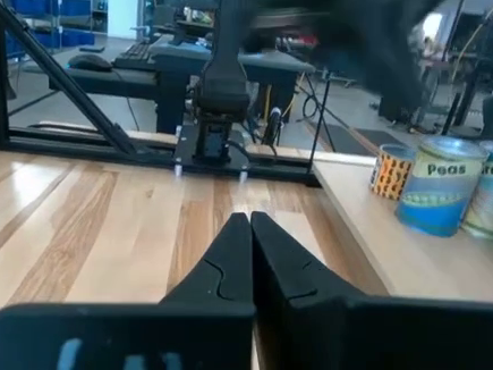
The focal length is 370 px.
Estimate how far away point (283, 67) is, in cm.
102.9
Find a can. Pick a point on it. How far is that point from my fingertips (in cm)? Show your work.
Where the fingertips would meet: at (241, 230), depth ≈ 10.9 cm
Can: at (441, 184), depth ≈ 40.1 cm
Ahead = object depth - fingertip depth = 40.1 - 10.9 = 29.2 cm
Right of the fingertips ≈ 24.9 cm
Down from the fingertips ≈ 0.0 cm
Straight-line distance = √(ahead² + right² + down²) = √(29.2² + 24.9² + 0.0²) = 38.4 cm
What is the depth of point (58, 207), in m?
0.468
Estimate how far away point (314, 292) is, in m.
0.060
